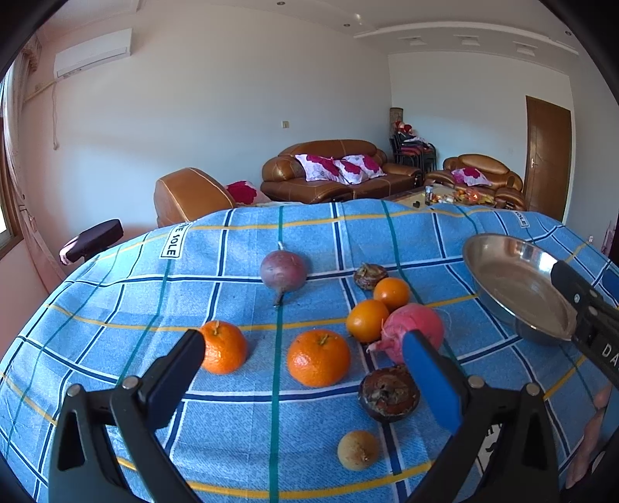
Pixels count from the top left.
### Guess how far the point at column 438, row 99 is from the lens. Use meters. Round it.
The point at column 438, row 99 sits about 2.84 m away.

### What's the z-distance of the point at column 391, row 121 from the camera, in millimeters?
Roughly 3629 mm from the viewpoint.

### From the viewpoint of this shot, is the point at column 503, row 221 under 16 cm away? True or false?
false

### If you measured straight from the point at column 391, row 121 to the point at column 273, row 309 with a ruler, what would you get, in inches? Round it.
I'd say 184 in.

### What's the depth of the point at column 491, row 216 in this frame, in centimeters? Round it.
Estimated at 32 cm.

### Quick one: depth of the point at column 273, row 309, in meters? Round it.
It's 0.25 m away.

